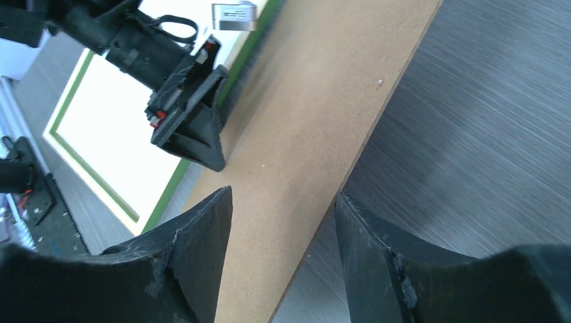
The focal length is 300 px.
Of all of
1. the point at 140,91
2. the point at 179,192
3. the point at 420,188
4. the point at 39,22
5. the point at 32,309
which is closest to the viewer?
the point at 32,309

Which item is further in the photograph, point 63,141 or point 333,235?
point 63,141

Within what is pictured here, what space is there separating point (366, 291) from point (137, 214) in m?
0.448

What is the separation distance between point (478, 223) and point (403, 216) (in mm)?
67

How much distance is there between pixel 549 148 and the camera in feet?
0.878

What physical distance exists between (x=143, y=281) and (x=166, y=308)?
0.016 m

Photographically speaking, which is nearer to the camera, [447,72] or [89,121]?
[447,72]

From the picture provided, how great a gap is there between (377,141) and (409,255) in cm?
27.8

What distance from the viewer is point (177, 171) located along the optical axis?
43.0cm

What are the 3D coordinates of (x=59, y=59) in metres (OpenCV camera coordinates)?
(-0.476, -0.216, 0.625)

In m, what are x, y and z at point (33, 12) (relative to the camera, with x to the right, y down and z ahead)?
(-0.188, -0.111, 0.222)

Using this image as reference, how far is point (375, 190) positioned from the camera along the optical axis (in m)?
0.325

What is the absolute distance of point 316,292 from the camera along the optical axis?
1.094 feet

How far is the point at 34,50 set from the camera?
2.273ft

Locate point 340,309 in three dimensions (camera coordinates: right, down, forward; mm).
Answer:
(59, 160, 320)

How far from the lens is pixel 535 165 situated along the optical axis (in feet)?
0.885

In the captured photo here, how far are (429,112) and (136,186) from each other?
428 millimetres

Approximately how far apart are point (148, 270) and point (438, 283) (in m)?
0.055

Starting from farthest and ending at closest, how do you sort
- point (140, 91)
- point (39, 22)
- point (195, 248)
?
1. point (140, 91)
2. point (39, 22)
3. point (195, 248)

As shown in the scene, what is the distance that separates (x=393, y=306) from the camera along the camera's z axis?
6.6 cm

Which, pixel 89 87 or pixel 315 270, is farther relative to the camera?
pixel 89 87

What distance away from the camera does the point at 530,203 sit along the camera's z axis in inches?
10.52

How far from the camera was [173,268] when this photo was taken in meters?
0.075
